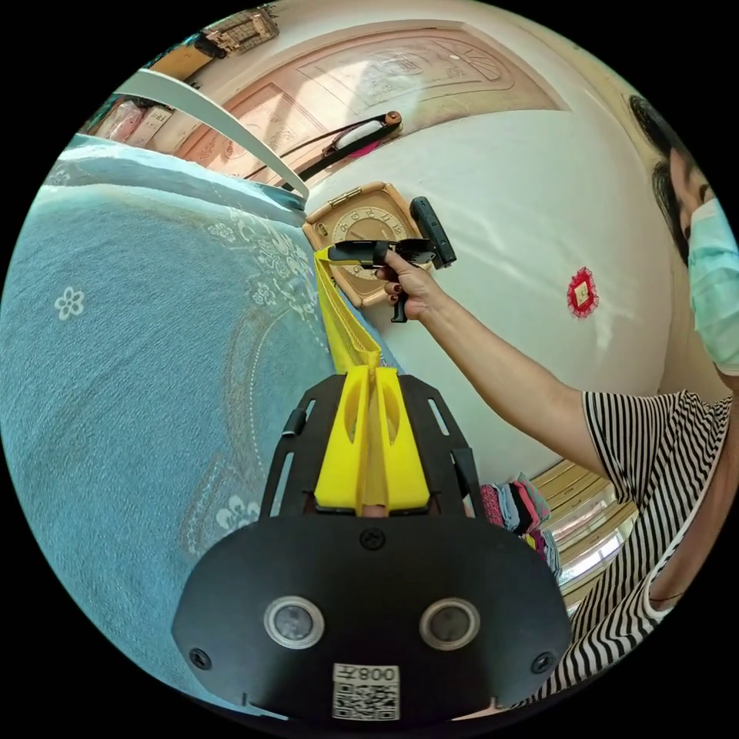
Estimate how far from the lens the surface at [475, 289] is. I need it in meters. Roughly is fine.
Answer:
1.08 m
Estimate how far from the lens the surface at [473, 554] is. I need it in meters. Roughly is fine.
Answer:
0.04 m
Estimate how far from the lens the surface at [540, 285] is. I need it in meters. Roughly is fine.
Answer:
1.04 m
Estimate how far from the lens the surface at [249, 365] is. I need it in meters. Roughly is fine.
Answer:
0.25 m
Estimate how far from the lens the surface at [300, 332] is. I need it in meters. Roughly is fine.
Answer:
0.41 m
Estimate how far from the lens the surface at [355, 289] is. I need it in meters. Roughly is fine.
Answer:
0.92 m
